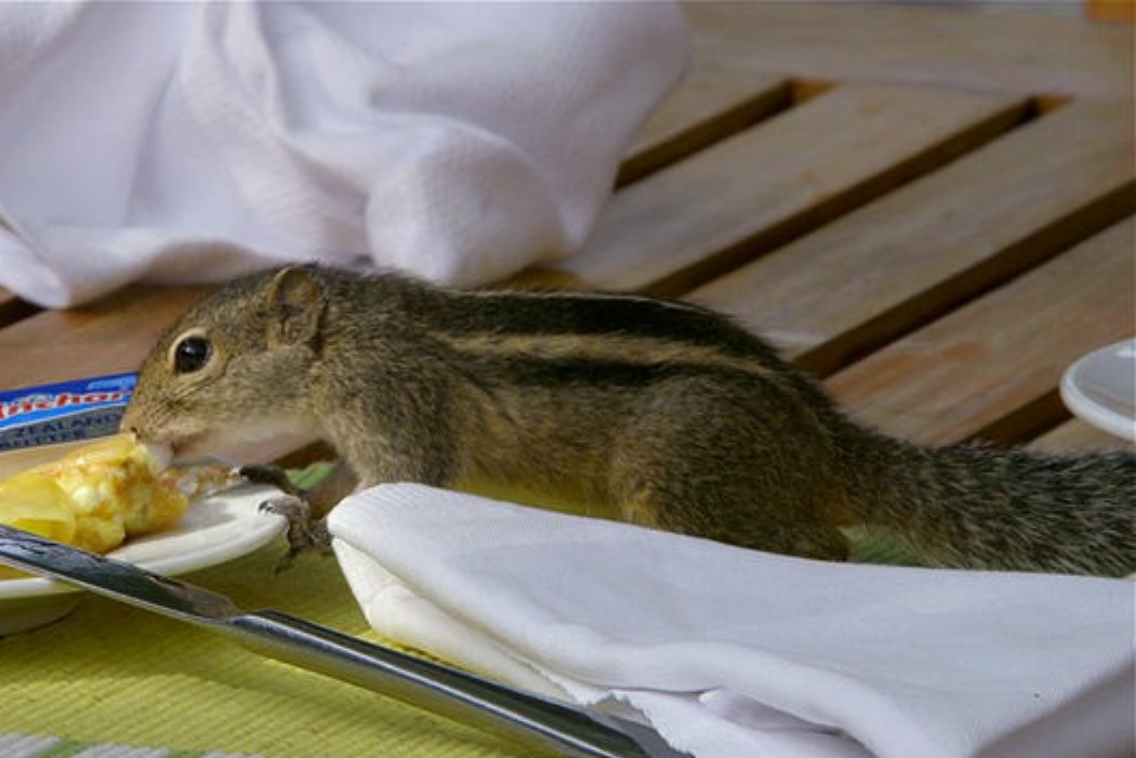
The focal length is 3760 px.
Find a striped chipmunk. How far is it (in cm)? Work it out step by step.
Location: (598, 421)
Edge pixels: (159, 344), (1130, 516)
Size in pixels = √((1130 − 159)² + (516 − 344)²) = 986 px
Real size ≈ 21.0 cm
Distance from the camera = focal length × real size ÷ size in pixels = 3760 × 21.0 ÷ 986 = 80.1 cm
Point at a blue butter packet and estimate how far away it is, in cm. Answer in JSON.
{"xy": [31, 424], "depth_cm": 76.8}
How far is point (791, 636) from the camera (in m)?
0.661
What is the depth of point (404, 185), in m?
0.987
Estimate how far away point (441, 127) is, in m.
1.001
